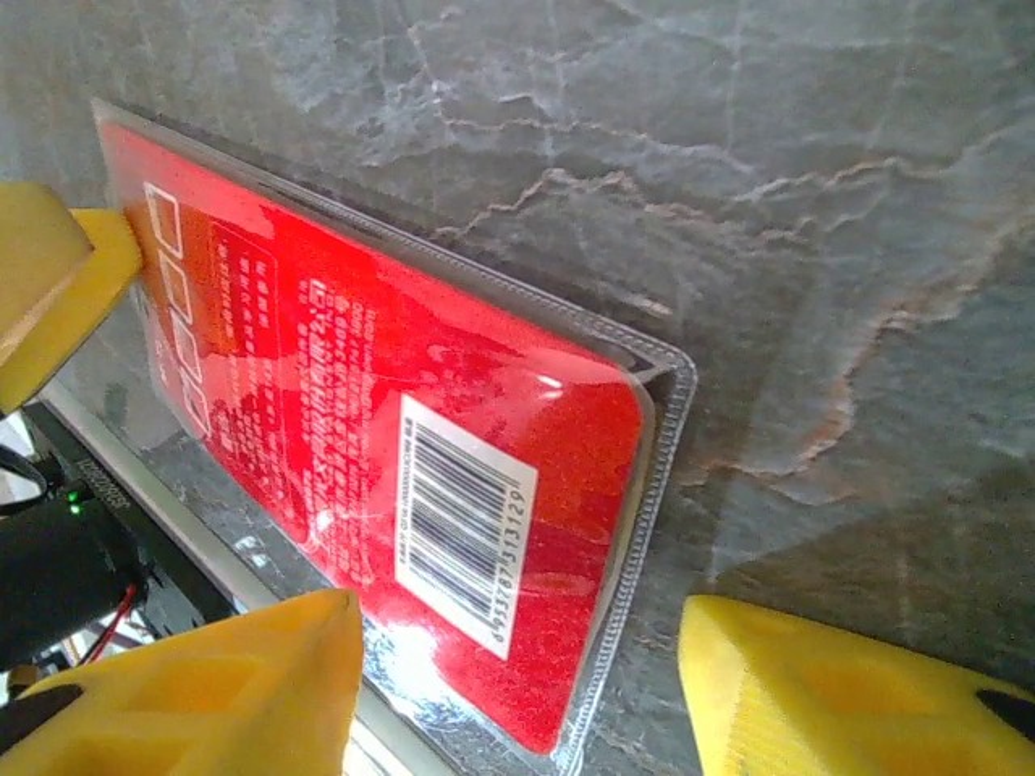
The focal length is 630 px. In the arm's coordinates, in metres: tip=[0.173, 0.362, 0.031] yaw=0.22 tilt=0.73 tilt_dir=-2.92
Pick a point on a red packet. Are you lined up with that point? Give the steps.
Red packet: pixel (440, 448)
Going straight down, the gripper lands at: (562, 589)
Offset right in the picture ≈ -0.025 m
Offset up in the picture ≈ 0.017 m
Picture right, in the arm's axes = (cos(yaw), sin(yaw)) = (cos(0.22), sin(0.22)) = (0.976, 0.218)
Picture up, in the arm's axes = (-sin(yaw), cos(yaw)) = (-0.218, 0.976)
Move = offset right · picture right + offset up · picture up = -0.025 · (0.976, 0.218) + 0.017 · (-0.218, 0.976) = (-0.028, 0.011) m
New position = tip + move = (0.173, 0.362) + (-0.028, 0.011) = (0.145, 0.373) m
Distance to move = √((-0.028)² + 0.011²) = 0.030 m
Lined up (within 0.02 m)? 0.030 ≥ 0.02, so no
